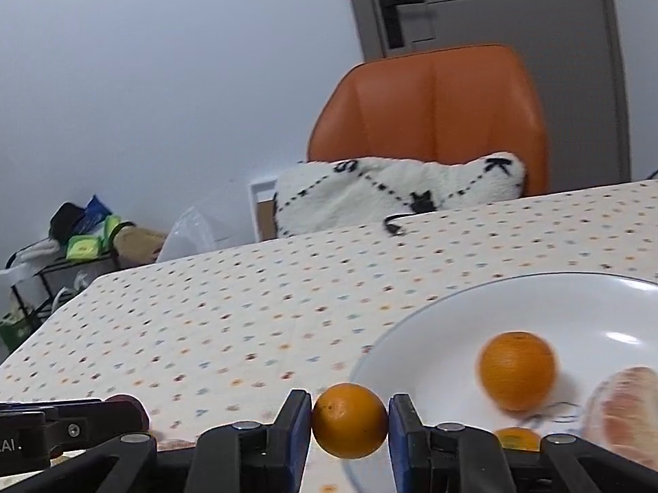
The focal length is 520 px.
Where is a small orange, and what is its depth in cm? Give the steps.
Location: (349, 419)
Opposite edges: (349, 383), (349, 459)
Apparent size = 459 - 383 = 76 px
Real size ≈ 2.0 cm
Depth = focal length · real size / apparent size = 520 · 2.0 / 76 = 13.7 cm
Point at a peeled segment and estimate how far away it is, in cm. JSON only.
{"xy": [636, 410], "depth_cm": 20.4}
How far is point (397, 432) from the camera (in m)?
0.113
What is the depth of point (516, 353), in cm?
23.8
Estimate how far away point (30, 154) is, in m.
1.811
